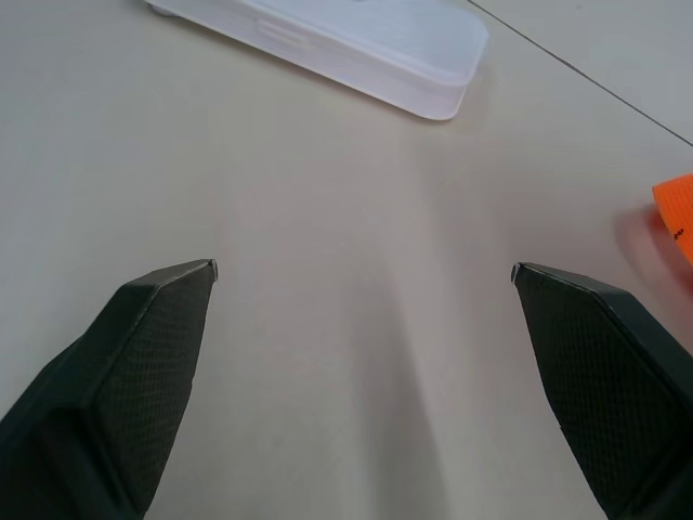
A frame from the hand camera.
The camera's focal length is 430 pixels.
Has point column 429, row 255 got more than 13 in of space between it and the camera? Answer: No
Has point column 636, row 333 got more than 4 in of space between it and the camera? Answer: No
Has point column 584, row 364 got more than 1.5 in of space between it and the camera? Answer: Yes
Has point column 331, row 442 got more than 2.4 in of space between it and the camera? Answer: Yes
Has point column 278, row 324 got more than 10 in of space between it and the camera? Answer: No
